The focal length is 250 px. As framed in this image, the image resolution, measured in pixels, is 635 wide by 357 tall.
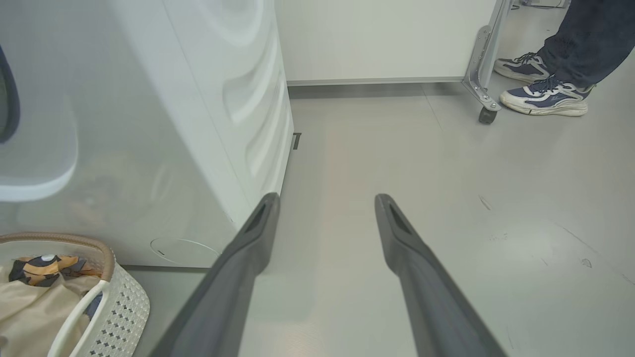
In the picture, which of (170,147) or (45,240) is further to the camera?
(45,240)

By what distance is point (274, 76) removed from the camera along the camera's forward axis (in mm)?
497

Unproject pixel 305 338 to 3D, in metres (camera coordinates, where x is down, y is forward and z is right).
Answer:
(0.252, 0.372, -0.017)

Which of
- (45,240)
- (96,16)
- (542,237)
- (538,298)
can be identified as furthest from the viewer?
(542,237)

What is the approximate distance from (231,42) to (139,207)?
0.772 ft

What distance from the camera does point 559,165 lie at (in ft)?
1.98

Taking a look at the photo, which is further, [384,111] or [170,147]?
[384,111]

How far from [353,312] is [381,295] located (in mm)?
55

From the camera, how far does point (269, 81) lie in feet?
1.53

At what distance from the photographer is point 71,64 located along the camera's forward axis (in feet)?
0.55

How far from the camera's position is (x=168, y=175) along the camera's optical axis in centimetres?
25.2

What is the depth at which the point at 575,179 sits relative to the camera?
1.864 ft

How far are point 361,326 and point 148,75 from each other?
0.42 meters

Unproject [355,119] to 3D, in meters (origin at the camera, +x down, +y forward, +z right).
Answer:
(-0.184, 0.792, 0.127)

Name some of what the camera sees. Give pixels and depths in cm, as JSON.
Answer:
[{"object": "washing machine", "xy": [238, 99], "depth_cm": 32.8}]

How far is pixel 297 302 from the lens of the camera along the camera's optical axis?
40.9 cm

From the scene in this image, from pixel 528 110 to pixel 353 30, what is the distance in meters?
0.62

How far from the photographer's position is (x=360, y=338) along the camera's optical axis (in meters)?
0.37
